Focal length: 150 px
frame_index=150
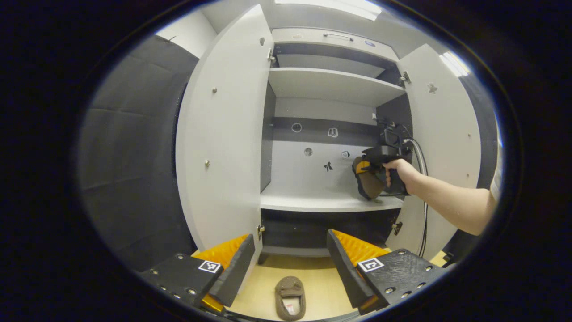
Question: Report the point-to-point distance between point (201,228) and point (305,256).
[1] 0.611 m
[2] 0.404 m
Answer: [2] 0.404 m

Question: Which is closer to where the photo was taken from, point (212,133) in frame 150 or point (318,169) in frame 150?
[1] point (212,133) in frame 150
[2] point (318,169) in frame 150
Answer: [1] point (212,133) in frame 150

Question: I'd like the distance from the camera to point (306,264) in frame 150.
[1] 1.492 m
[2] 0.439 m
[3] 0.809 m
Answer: [2] 0.439 m

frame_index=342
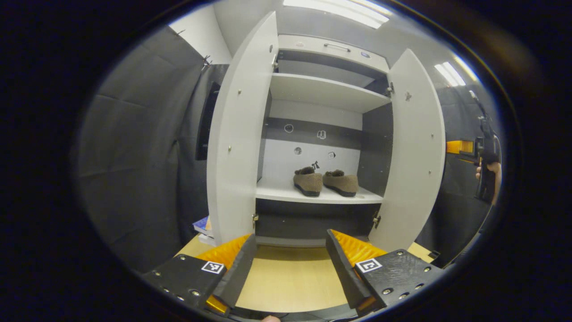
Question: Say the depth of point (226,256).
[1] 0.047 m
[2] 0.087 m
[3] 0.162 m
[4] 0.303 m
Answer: [2] 0.087 m

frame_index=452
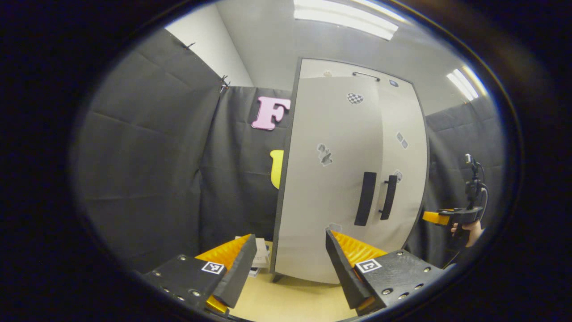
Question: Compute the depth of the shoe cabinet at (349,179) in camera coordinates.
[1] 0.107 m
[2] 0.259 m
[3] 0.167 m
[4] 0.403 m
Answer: [4] 0.403 m

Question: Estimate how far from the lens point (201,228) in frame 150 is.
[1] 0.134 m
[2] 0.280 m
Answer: [1] 0.134 m

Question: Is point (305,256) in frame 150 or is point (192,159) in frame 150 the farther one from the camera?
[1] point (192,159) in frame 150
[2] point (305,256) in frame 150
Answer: [2] point (305,256) in frame 150

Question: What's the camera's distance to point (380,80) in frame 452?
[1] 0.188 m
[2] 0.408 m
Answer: [2] 0.408 m

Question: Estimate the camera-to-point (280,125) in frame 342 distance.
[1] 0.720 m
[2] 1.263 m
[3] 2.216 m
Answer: [1] 0.720 m

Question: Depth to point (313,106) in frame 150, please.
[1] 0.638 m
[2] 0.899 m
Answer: [1] 0.638 m

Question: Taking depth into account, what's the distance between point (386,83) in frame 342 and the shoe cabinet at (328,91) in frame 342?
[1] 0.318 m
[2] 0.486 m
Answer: [1] 0.318 m

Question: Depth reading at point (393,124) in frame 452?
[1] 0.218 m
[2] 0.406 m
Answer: [2] 0.406 m

